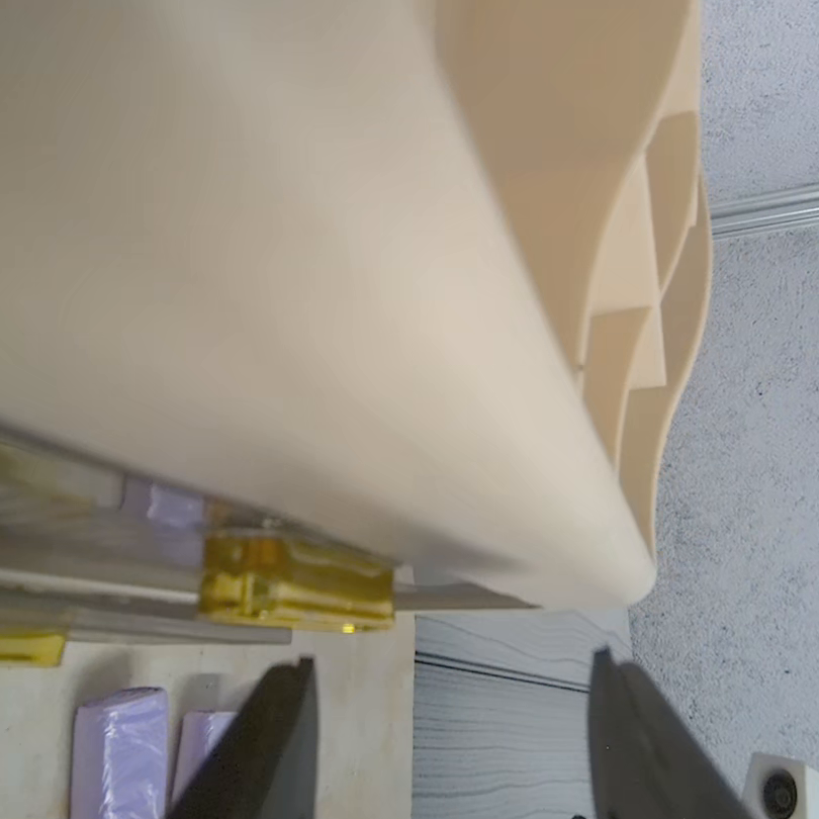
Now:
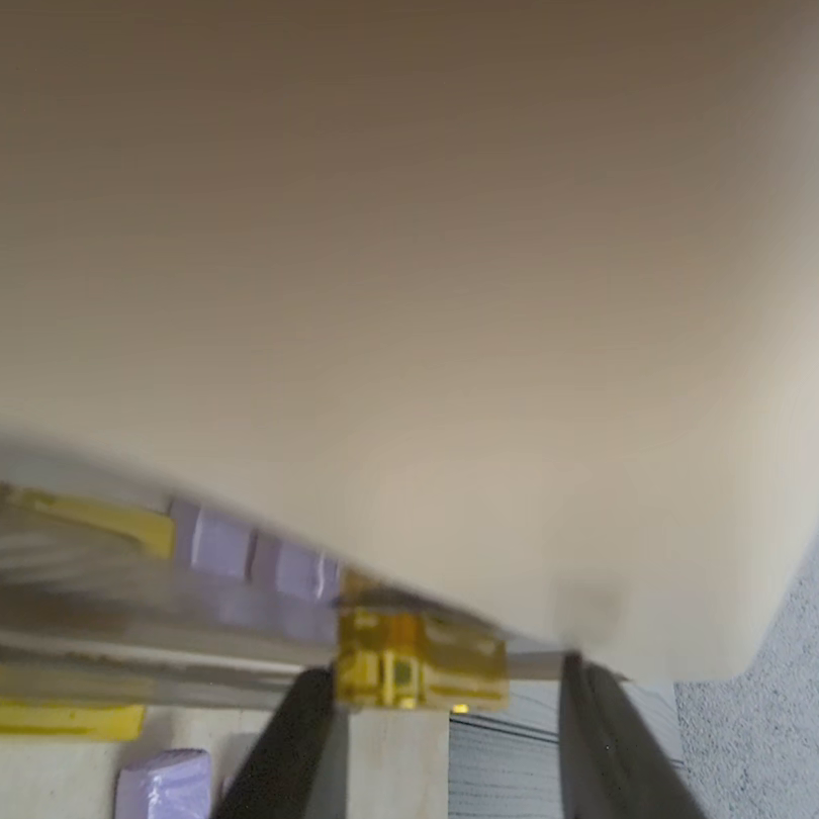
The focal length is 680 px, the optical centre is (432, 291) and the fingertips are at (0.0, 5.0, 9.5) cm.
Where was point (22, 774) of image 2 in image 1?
out of view
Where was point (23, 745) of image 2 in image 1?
out of view
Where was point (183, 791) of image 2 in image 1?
[139, 725]
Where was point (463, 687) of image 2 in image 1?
[329, 604]
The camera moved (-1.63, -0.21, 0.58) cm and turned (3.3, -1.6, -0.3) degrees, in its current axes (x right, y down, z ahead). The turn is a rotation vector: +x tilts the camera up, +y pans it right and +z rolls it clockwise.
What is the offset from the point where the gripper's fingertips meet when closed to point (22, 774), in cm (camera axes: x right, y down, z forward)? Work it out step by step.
Same point in image 1: out of view, so can't triangulate
Estimated depth ≈ 25.0 cm
Right of the camera ≈ -15.2 cm
Down from the camera ≈ 16.6 cm
From the fingertips = (right, down, depth) - fingertips = (-15.2, 16.6, 25.0) - (0.0, 5.0, 9.5) = (-15.2, 11.6, 15.5) cm
Between the fingers? no
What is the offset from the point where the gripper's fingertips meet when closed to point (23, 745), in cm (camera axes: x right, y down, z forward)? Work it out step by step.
Same point in image 1: out of view, so can't triangulate
Estimated depth ≈ 25.1 cm
Right of the camera ≈ -15.2 cm
Down from the camera ≈ 15.7 cm
From the fingertips = (right, down, depth) - fingertips = (-15.2, 15.7, 25.1) - (0.0, 5.0, 9.5) = (-15.2, 10.7, 15.6) cm
Between the fingers? no
